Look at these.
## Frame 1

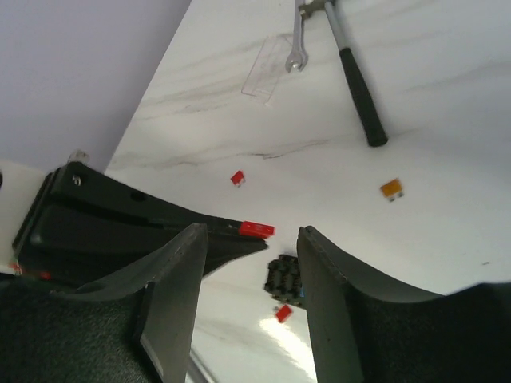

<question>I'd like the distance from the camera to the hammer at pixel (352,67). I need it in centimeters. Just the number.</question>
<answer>36.5</answer>
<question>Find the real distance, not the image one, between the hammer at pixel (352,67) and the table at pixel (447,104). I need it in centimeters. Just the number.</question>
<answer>11.2</answer>
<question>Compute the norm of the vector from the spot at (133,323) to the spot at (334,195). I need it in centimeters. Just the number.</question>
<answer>31.5</answer>
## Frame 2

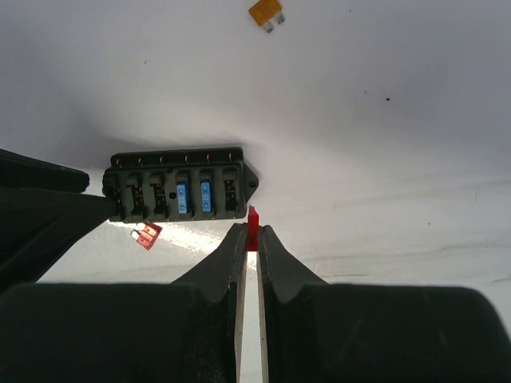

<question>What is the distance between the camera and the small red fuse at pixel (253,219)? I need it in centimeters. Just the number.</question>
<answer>14.4</answer>
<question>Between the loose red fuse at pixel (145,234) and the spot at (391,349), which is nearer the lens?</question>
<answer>spot at (391,349)</answer>
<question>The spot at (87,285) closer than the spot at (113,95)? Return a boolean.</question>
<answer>True</answer>
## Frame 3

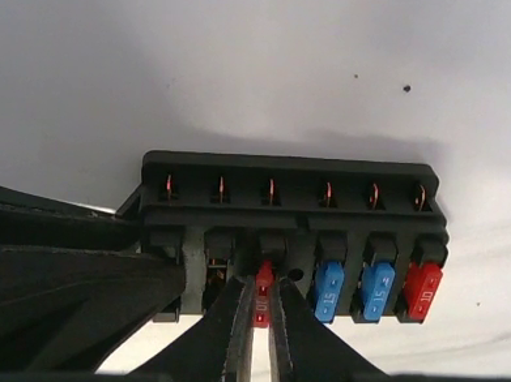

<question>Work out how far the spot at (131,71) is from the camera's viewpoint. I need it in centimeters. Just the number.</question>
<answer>14.8</answer>
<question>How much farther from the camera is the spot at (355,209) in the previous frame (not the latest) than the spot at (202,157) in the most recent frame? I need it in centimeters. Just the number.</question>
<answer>8.0</answer>
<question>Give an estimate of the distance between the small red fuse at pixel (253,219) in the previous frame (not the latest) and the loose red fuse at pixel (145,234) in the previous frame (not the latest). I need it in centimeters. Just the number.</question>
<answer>13.3</answer>
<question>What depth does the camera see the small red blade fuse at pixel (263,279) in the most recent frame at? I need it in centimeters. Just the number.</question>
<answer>14.3</answer>
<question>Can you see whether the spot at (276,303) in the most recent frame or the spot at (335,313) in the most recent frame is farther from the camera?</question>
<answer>spot at (335,313) in the most recent frame</answer>
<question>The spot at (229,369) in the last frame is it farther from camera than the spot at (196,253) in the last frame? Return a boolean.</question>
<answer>False</answer>
